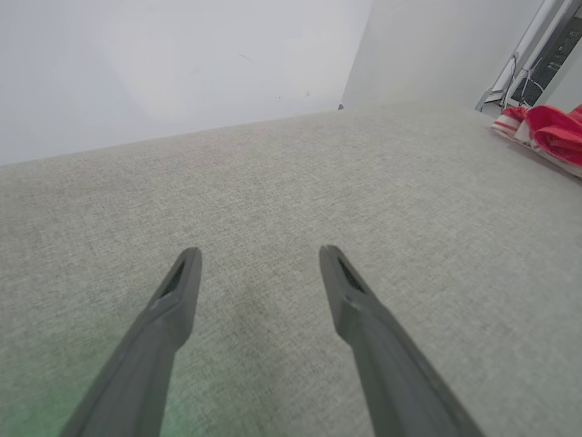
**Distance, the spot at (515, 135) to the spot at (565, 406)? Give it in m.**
0.322

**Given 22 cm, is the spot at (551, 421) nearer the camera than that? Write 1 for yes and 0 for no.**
1

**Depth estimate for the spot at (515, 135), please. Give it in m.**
0.354

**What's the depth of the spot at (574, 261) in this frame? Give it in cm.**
19.5

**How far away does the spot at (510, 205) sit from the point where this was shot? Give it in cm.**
23.5

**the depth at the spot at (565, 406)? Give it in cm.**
12.3

